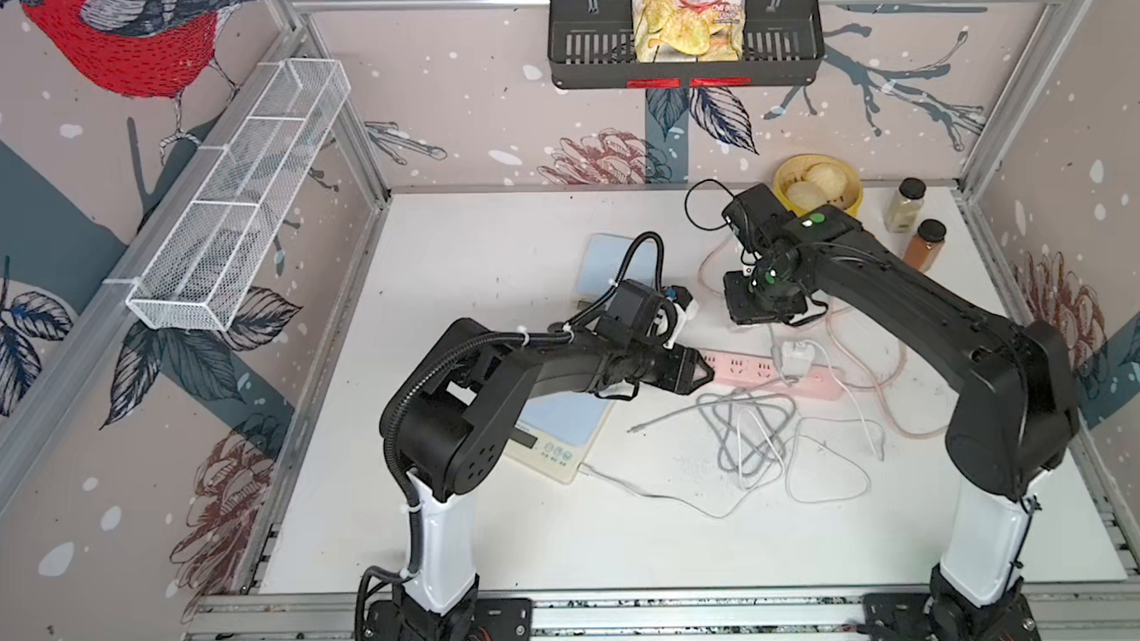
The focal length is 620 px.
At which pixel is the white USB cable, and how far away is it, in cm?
(788, 469), 87.1 cm
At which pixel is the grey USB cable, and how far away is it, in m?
(759, 419), 0.920 m
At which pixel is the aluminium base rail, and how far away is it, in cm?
(1087, 626), 76.1 cm
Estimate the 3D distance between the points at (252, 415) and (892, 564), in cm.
90.3
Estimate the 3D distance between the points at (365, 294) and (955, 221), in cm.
108.9
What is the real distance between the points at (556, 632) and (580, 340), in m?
0.358
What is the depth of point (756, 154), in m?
1.235
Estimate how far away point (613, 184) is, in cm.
127.9
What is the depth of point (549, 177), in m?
1.270
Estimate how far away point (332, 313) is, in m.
1.111
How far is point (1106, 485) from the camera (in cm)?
90.9
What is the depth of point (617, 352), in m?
0.741
